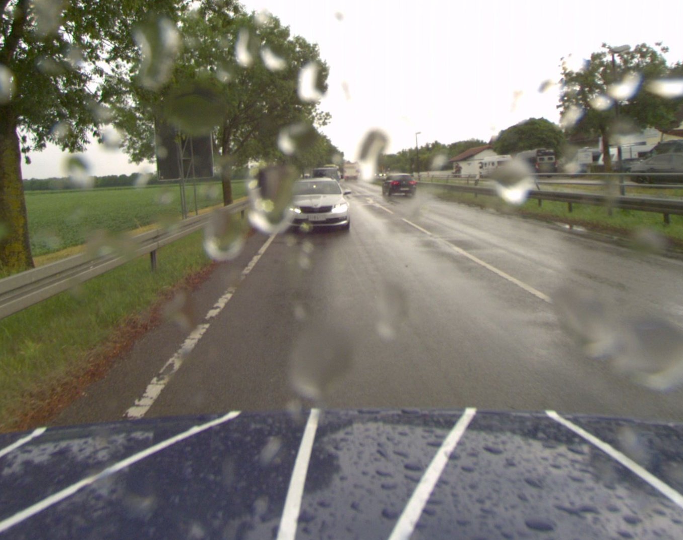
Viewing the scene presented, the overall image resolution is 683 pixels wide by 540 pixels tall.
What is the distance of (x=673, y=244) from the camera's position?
9463 mm

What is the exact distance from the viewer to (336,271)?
7.89 m

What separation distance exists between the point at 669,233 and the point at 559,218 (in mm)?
3593

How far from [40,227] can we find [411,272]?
29564 mm

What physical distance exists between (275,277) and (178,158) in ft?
31.7

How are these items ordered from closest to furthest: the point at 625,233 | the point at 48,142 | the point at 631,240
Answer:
the point at 48,142 < the point at 631,240 < the point at 625,233

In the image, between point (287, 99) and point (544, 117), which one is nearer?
point (287, 99)

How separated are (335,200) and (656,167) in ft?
54.3

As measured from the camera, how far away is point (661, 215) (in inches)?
401

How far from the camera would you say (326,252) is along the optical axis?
9757 millimetres

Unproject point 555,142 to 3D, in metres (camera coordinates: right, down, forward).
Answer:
(24.84, -14.87, 53.06)

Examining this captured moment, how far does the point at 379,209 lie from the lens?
19485 mm

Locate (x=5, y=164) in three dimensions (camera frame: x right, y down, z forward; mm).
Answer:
(-6307, -1933, 8050)

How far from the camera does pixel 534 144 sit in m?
53.3

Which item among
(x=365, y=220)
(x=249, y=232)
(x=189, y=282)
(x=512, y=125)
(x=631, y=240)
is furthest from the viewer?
(x=512, y=125)

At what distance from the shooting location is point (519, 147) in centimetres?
5398

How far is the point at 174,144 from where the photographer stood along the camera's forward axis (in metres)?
12.6

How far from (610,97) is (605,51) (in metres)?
3.46

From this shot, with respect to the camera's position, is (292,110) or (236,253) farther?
(292,110)

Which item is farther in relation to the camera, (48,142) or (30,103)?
(48,142)

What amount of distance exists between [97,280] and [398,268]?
4.73 m

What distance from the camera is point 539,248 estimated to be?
31.7 ft

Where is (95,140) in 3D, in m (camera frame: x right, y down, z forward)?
(-7.11, -3.66, 12.36)
